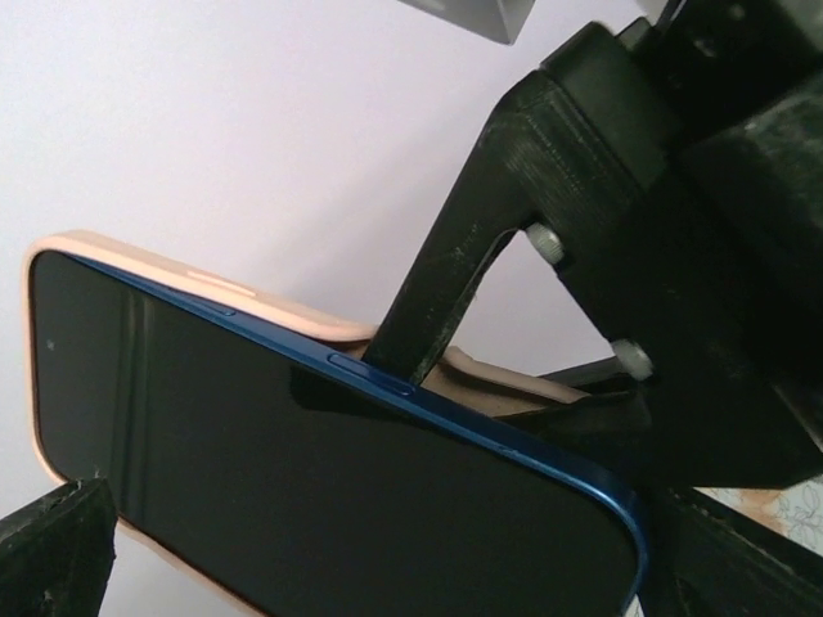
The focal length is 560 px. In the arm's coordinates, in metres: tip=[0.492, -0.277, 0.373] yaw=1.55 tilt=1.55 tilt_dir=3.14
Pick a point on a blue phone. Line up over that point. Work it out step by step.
Blue phone: pixel (351, 500)
Where the gripper would land: (422, 577)
Gap right in the image: about -0.007 m
Gap up in the image: about 0.011 m
Image right, in the arm's axes = (cos(yaw), sin(yaw)) = (cos(1.55), sin(1.55)) = (0.021, 1.000)
Image up, in the arm's axes = (-sin(yaw), cos(yaw)) = (-1.000, 0.021)
Move = gap right * image right + gap up * image up = -0.007 * (0.021, 1.000) + 0.011 * (-1.000, 0.021) = (-0.011, -0.007) m
New position = tip + move = (0.492, -0.277) + (-0.011, -0.007) = (0.481, -0.284) m
Distance to move = sqrt((-0.011)^2 + (-0.007)^2) = 0.013 m
Lined up before the move (within 0.02 m)? 0.013 < 0.02, so yes
